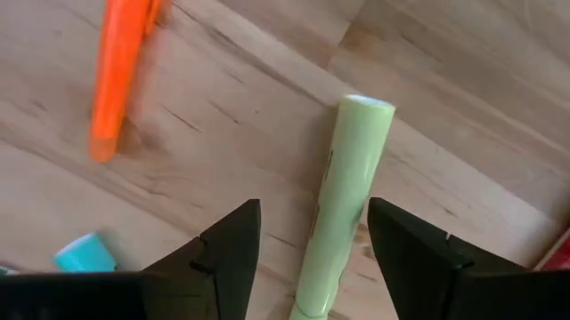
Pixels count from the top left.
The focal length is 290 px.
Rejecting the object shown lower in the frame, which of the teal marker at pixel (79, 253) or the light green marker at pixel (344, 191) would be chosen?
The light green marker.
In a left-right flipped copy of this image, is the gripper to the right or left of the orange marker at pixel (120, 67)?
Left.
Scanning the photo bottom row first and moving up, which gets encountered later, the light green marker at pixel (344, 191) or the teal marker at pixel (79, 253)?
The light green marker.
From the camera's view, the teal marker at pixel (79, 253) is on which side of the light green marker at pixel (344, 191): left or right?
Left.
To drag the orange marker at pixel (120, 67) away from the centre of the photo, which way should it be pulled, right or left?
Left.
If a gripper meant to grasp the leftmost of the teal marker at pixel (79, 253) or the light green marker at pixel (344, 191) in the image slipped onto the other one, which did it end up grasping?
The light green marker.
